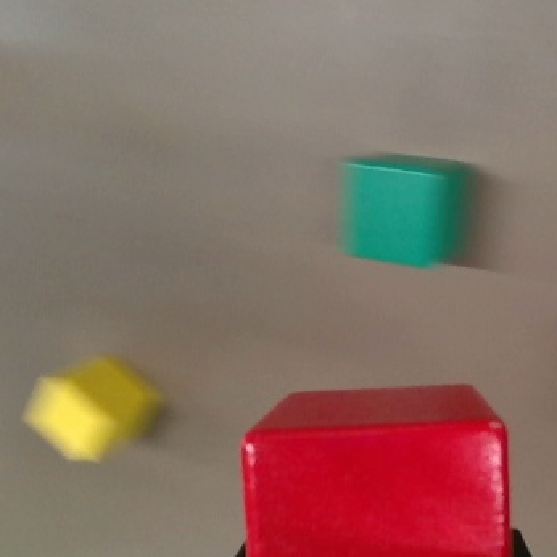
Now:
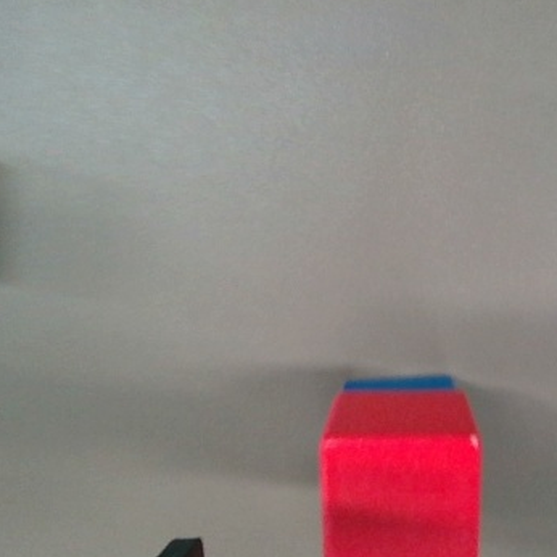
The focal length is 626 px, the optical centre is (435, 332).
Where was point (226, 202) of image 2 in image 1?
out of view
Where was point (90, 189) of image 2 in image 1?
out of view
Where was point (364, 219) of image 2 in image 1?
out of view
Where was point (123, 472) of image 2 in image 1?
out of view
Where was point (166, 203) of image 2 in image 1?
out of view
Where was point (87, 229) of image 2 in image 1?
out of view
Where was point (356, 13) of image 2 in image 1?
out of view
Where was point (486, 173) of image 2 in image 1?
out of view
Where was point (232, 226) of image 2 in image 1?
out of view
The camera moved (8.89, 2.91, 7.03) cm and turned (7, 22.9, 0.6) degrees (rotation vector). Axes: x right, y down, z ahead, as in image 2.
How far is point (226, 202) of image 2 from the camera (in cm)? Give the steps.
In image 1: out of view, so can't triangulate
Estimated depth ≈ 26.6 cm
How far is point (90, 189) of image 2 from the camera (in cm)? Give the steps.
In image 1: out of view, so can't triangulate
Estimated depth ≈ 26.1 cm
